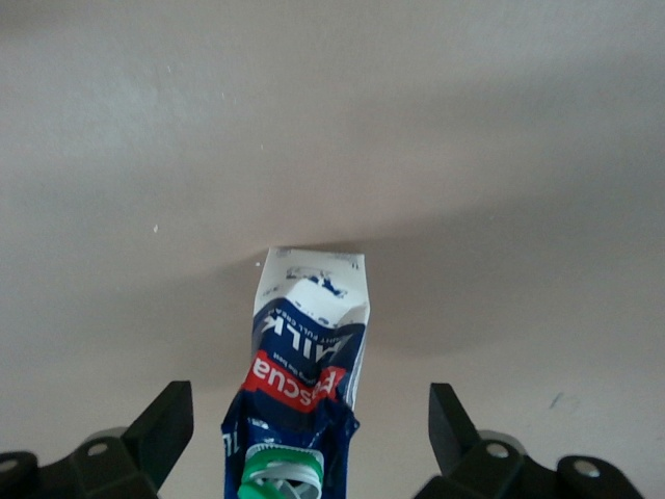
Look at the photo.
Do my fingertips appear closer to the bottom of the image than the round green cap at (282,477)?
no
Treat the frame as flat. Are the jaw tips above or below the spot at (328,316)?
below
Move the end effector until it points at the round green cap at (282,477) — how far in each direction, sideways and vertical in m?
left 0.008 and down 0.012
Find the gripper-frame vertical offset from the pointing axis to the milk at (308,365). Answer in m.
up 0.012
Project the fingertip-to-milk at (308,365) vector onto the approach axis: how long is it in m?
0.015
